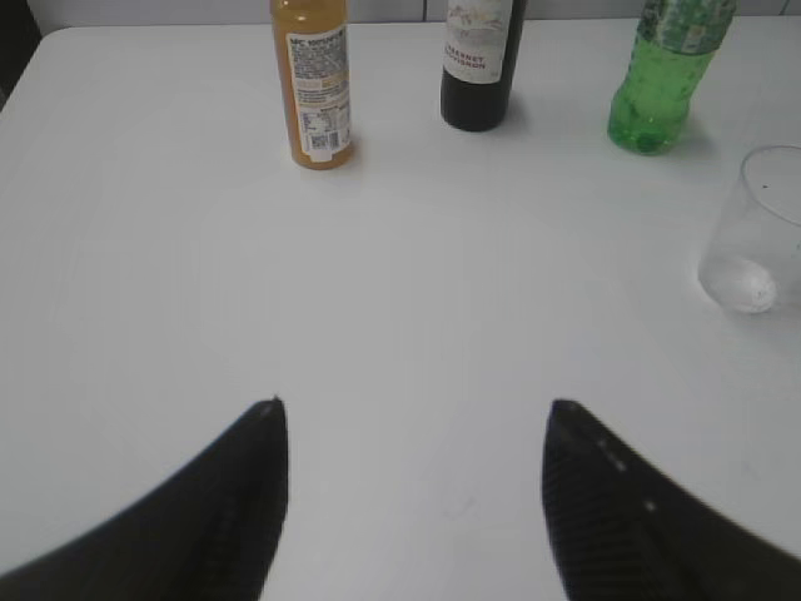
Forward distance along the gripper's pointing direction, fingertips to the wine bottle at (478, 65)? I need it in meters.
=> 0.417
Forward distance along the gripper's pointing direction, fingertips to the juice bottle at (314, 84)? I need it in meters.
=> 0.364
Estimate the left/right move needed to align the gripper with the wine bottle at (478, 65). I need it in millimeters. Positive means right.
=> 55
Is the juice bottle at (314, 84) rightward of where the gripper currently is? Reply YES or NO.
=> NO
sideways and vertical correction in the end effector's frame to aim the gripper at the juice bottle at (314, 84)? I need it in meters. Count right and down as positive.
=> [-0.068, -0.051]
